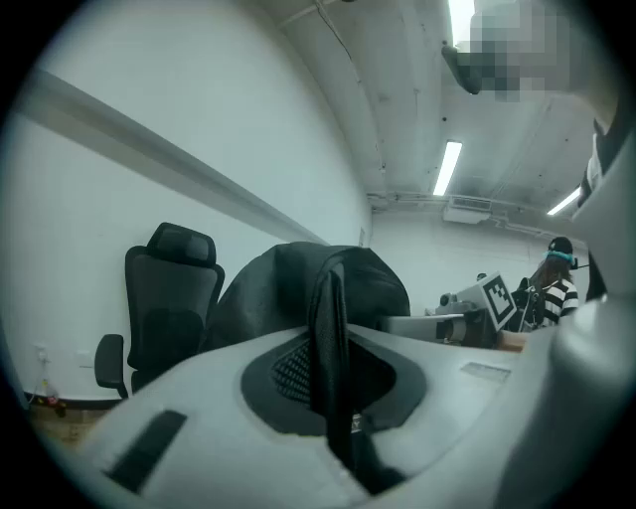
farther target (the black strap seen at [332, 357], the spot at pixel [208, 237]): the spot at pixel [208, 237]
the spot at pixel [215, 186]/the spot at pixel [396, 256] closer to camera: the spot at pixel [215, 186]
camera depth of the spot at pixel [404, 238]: 408 centimeters
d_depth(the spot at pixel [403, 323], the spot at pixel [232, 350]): 7 centimeters
